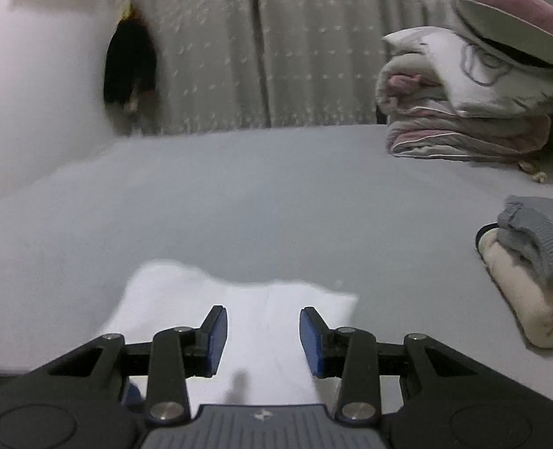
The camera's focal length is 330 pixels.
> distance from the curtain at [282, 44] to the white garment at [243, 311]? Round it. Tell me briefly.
~249 cm
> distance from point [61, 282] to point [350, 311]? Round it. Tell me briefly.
~33 cm
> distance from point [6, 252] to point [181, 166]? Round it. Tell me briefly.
~52 cm
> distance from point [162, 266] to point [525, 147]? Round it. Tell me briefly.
~87 cm
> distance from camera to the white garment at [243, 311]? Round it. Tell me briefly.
27 cm from the camera.
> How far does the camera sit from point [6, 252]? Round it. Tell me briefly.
Roughly 43 cm.
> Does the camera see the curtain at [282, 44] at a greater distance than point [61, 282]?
yes
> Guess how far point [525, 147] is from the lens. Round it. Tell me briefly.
Estimated at 64 cm.
